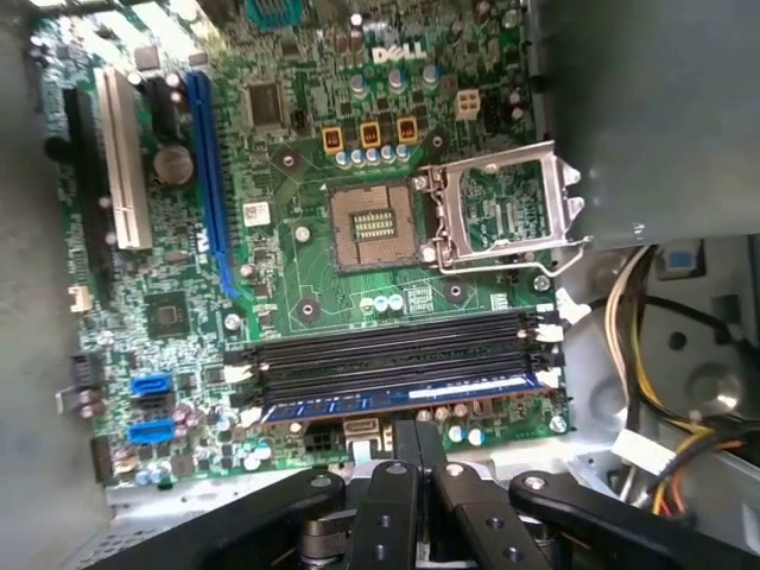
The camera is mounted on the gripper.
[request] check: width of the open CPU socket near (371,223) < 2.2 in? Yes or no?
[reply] Yes.
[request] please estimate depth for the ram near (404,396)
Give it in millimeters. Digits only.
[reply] 221
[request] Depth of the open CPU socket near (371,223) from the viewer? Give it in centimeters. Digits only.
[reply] 23.5
